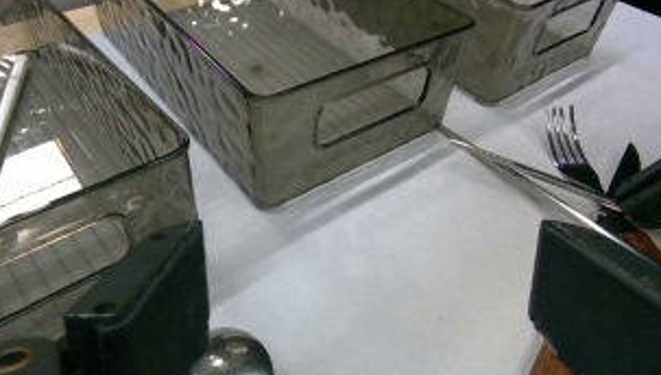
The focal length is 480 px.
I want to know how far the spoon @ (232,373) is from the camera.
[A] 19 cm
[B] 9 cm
[A]

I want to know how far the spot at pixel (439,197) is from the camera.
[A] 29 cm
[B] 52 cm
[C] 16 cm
[A]

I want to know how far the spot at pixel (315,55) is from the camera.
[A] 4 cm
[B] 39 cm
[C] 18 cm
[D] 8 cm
[B]

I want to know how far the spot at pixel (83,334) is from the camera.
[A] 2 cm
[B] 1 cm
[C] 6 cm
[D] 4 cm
[C]

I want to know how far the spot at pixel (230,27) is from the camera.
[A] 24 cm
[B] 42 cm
[B]

